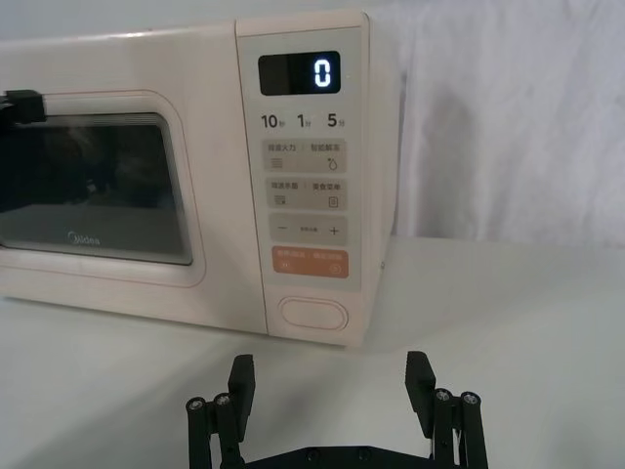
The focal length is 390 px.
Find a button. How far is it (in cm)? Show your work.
Location: (311, 313)
Edge pixels: (280, 310), (348, 316)
Size in pixels = √((348 - 280)² + (316 - 310)²) = 68 px
Physical size ≈ 5.6 cm
Distance = focal length · physical size / size in pixels = 390 · 5.6 / 68 = 32.1 cm
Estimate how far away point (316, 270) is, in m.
0.290
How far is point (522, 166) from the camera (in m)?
0.537
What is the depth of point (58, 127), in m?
0.305
